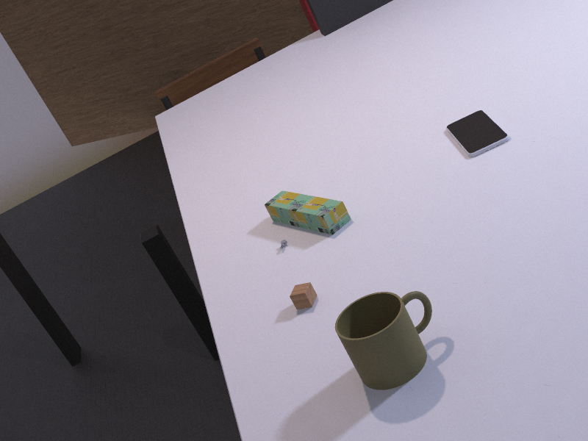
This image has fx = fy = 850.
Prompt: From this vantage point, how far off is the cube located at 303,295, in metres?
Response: 1.28 metres.

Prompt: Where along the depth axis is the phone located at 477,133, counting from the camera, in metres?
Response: 1.52 metres.

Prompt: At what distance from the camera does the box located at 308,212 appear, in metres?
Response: 1.48 metres.

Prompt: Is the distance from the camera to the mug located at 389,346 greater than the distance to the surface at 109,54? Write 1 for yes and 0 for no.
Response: 0

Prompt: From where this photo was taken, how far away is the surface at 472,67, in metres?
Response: 1.81 metres.

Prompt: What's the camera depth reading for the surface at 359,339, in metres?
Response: 1.02 metres.

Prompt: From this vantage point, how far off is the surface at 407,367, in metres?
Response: 1.04 metres.

